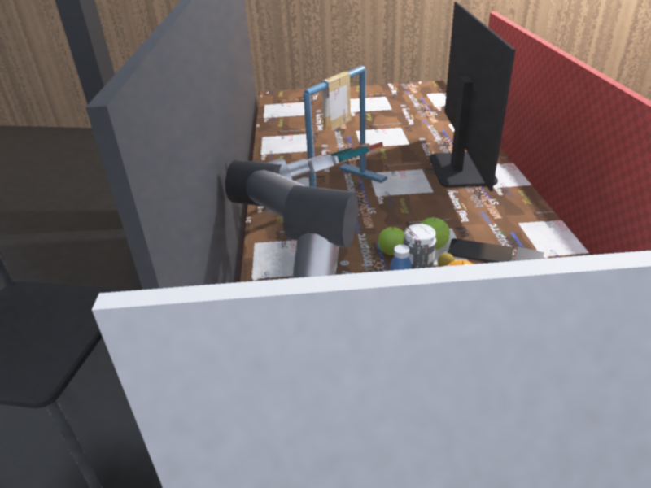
### Quick sanity check: the monitor at pixel x=474, y=102 more than 1 m out from the camera?
A. No
B. Yes
B.

### Give me the range from the camera to the phone at pixel x=480, y=251.
A. 1.23 m
B. 0.60 m
C. 0.30 m
A.

### I need the actual distance from pixel x=279, y=478 to the phone at pixel x=480, y=251, not the on-screen one.
A. 0.83 m
B. 1.64 m
C. 3.26 m
D. 6.46 m
A.

### Which is nearer to us in this shot, pixel x=279, y=478 or pixel x=485, y=173?
A. pixel x=279, y=478
B. pixel x=485, y=173
A.

